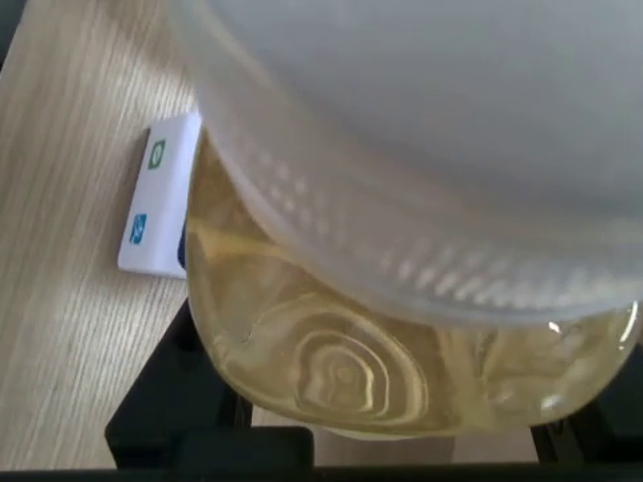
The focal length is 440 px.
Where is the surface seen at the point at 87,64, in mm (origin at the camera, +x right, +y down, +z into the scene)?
(-135, -102, 255)

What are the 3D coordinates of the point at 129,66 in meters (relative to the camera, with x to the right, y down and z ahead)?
(-0.117, -0.107, 0.270)

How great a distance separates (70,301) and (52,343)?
0.024 meters

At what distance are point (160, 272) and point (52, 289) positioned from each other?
0.206 feet

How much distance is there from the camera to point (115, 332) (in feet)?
0.888

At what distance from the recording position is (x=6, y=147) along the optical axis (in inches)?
9.15

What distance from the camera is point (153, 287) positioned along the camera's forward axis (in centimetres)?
28.4

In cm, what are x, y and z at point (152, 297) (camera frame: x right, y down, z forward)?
(-10.9, 3.6, 28.4)

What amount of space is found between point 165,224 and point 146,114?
89 mm

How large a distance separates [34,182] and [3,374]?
0.104 meters

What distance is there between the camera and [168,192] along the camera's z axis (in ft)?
0.761

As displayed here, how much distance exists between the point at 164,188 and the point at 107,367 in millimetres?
120

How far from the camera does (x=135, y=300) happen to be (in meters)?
0.277

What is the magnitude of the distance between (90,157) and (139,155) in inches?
1.09

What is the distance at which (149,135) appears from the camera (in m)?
0.267

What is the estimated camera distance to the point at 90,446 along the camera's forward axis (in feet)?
0.870

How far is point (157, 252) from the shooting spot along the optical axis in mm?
235

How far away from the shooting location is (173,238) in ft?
0.771
